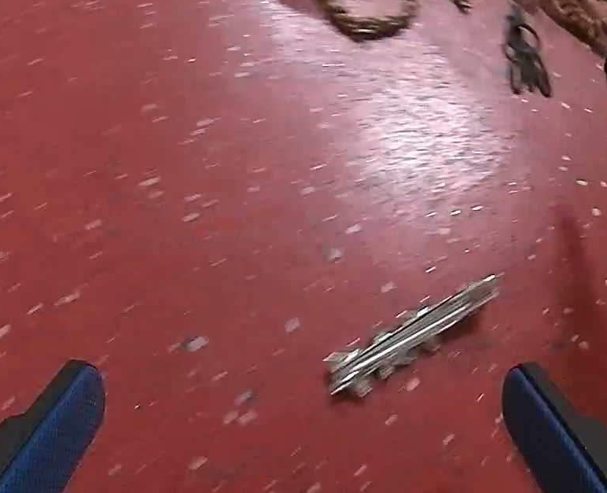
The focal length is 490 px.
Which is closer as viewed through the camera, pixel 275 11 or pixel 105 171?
pixel 105 171

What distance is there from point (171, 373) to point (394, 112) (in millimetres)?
139

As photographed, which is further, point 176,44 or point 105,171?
point 176,44

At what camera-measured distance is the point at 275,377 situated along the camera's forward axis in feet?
0.534

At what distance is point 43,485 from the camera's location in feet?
0.247

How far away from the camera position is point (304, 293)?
173mm

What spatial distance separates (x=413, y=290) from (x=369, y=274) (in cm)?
1.7

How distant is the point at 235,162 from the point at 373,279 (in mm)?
74

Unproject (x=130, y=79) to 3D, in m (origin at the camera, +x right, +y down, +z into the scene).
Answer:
(-0.085, -0.082, 0.218)

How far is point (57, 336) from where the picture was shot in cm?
17.1

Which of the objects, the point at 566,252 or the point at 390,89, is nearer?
the point at 566,252

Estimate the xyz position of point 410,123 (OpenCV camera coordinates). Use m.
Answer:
(0.045, -0.052, 0.198)

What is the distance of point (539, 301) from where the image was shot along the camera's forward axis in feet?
0.545

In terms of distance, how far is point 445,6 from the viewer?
226mm

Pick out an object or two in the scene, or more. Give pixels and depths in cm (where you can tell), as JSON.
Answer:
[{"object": "brown bracelet", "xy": [585, 4]}, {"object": "red table", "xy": [109, 130], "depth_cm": 20.6}, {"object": "silver hair clip", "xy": [412, 338], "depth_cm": 15.9}, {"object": "dark earring", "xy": [526, 55], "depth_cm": 20.9}]

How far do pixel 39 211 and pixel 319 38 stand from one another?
6.09 inches

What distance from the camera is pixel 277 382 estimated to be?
0.162 m

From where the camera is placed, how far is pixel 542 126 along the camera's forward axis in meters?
0.195
